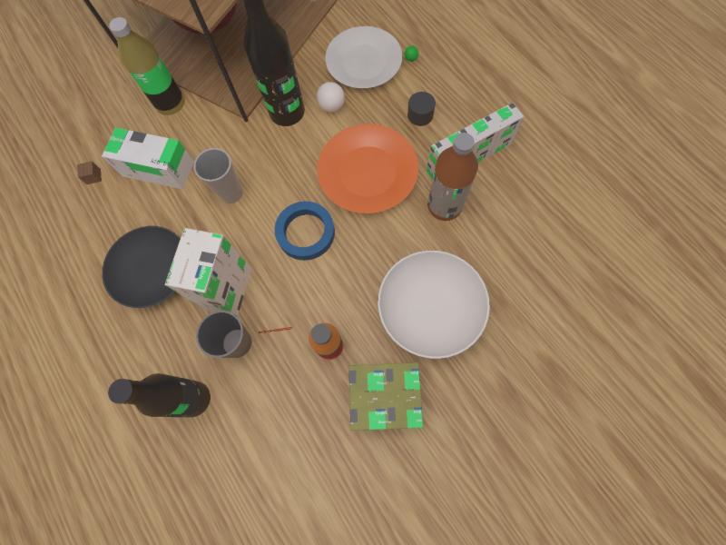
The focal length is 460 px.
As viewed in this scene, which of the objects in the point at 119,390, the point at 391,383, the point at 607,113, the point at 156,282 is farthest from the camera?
the point at 607,113

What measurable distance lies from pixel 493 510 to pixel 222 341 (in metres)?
0.52

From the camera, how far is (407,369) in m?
0.72

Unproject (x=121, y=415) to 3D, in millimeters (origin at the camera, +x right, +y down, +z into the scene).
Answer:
(-413, 244, 779)

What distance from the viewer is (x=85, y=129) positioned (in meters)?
0.96

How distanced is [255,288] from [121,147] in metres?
0.37

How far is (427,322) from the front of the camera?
804 mm

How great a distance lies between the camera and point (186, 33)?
3.352ft

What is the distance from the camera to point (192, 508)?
28.77 inches

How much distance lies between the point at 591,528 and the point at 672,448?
0.607 feet

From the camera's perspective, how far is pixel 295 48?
997 mm

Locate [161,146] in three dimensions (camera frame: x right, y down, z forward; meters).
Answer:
(-0.377, -0.235, 0.852)

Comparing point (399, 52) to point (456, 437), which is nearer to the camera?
point (456, 437)

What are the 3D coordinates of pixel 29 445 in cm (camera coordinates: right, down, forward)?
(-56.2, 29.1, 76.9)

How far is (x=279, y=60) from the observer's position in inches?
30.75

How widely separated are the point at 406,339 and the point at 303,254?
0.784 feet

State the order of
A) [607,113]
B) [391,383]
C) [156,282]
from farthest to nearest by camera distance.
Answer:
[607,113] → [156,282] → [391,383]

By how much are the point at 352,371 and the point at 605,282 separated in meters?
0.48

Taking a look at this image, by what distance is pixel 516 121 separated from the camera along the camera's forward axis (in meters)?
0.83

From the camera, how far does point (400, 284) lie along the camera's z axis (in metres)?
0.81

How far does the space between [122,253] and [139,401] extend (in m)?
0.37

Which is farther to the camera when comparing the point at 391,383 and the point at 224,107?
the point at 224,107

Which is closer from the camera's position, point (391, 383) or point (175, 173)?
point (391, 383)
